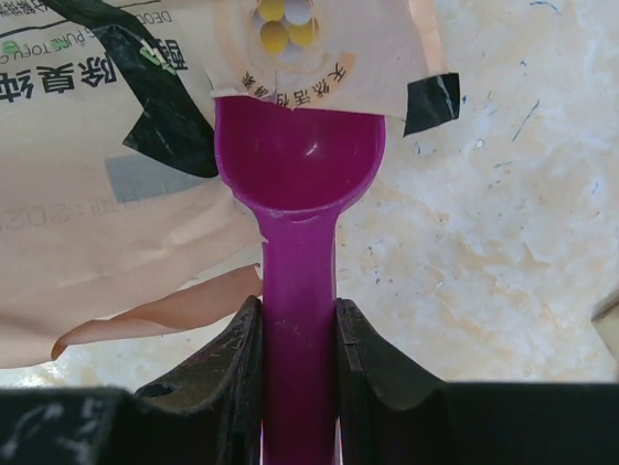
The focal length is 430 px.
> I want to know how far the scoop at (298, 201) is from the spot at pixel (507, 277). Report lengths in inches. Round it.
7 in.
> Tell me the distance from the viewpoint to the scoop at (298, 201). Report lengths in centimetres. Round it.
13 cm.
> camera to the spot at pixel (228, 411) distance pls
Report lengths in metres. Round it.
0.07 m.
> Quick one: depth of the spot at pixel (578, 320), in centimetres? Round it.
28 cm.
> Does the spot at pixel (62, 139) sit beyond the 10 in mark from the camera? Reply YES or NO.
NO.
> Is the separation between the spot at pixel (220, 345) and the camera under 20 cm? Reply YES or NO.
YES.
